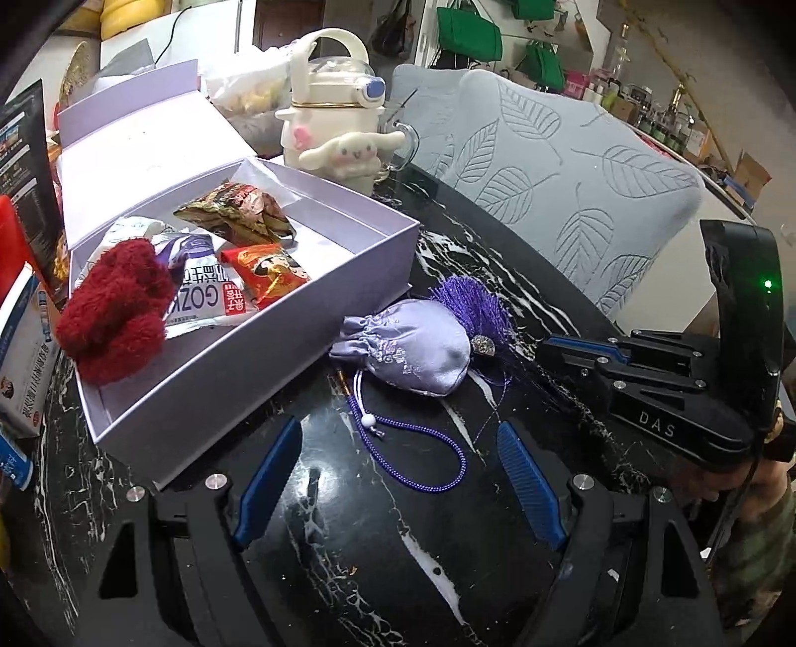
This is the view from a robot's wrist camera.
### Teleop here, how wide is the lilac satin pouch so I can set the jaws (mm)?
68 mm wide.

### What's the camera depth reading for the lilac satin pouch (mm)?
156 mm.

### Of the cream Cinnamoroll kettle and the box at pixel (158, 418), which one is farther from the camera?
Farther: the cream Cinnamoroll kettle

